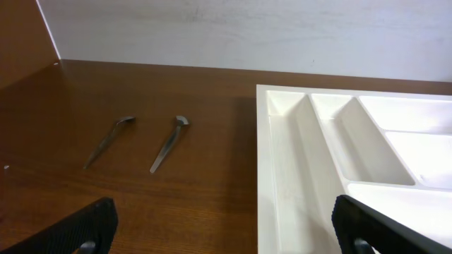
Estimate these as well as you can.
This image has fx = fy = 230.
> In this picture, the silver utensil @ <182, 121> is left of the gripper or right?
left
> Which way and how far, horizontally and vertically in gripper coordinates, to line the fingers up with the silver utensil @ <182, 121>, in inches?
left 3 inches, then down 4 inches
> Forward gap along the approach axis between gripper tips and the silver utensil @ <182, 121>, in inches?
12 inches
